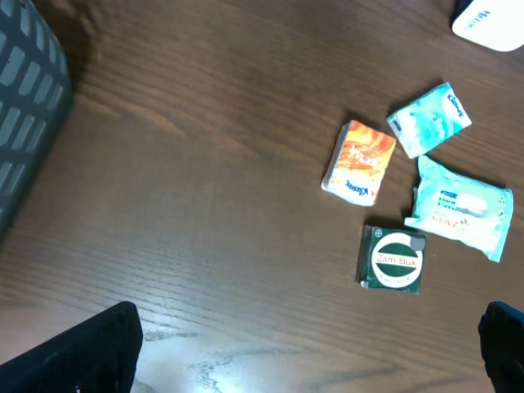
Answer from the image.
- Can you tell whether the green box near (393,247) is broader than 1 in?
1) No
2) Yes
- 2
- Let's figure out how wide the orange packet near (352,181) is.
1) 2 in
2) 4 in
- 1
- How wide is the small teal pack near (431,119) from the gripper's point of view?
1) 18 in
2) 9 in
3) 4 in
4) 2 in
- 4
